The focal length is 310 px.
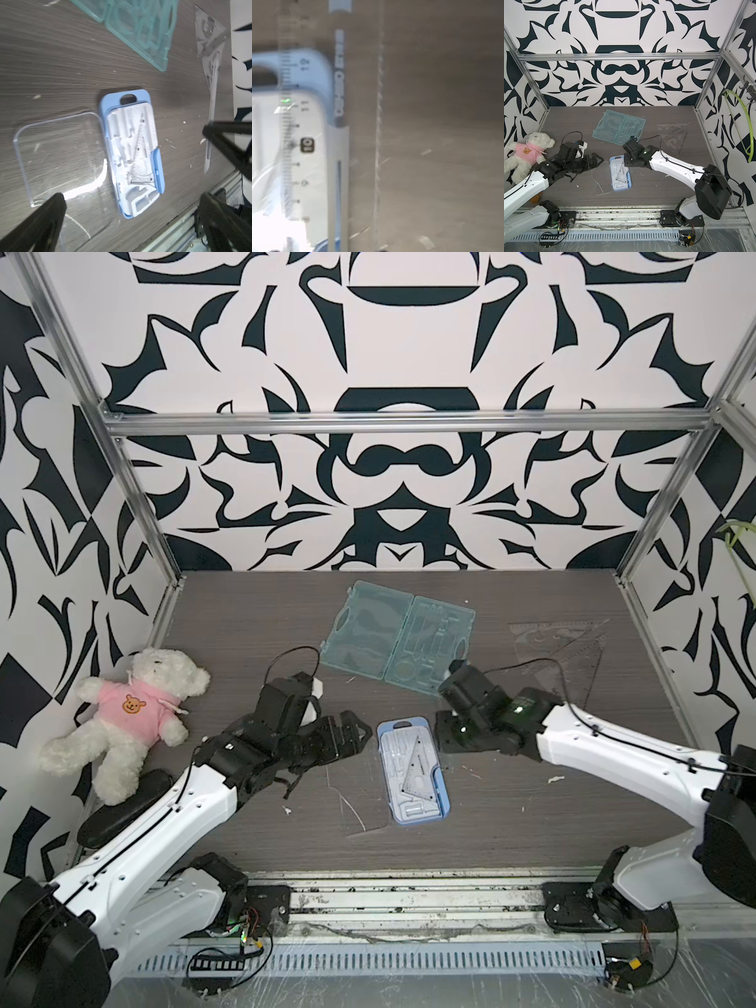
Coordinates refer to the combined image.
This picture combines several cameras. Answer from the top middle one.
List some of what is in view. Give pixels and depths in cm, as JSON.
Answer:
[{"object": "ruler", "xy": [330, 97], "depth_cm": 19.0}]

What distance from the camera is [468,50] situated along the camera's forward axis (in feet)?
0.605

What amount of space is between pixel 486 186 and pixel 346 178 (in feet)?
0.270

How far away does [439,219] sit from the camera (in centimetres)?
19.8

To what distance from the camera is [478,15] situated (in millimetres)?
181

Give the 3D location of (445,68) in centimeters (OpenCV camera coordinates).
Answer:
(3.8, -3.2, 18.7)

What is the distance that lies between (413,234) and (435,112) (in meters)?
0.070

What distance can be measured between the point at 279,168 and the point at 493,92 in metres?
0.132

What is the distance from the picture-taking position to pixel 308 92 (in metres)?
0.185

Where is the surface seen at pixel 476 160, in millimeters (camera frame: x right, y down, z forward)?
(55, 17, 191)

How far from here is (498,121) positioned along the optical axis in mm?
187

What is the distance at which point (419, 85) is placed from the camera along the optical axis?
0.190m

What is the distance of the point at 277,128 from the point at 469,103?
11.5 centimetres

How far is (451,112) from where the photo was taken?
0.623 feet

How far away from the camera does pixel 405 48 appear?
0.189 metres
